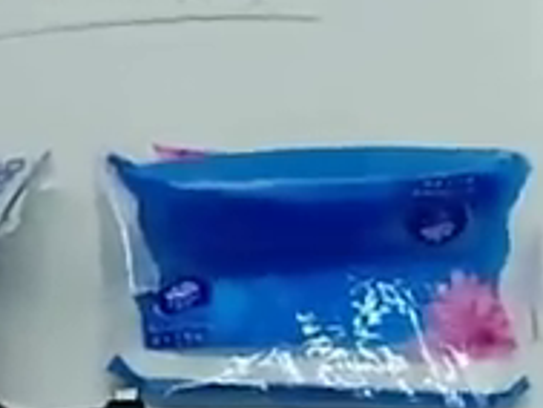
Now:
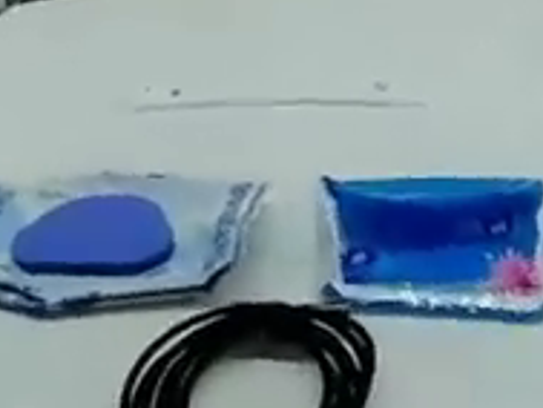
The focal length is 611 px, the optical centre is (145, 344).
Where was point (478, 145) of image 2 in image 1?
[396, 76]
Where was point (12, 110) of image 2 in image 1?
out of view
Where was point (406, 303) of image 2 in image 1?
[260, 387]
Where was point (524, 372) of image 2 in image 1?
out of view
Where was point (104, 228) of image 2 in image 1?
out of view
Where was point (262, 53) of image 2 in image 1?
out of view
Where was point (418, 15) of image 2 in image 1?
out of view
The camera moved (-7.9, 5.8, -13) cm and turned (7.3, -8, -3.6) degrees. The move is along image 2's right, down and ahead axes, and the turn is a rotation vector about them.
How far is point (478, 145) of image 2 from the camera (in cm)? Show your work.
In image 1: (396, 76)
Lens distortion: too large to triangulate
Depth ≈ 39.3 cm
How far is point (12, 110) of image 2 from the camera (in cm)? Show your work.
In image 1: out of view, so can't triangulate
Depth ≈ 61.0 cm
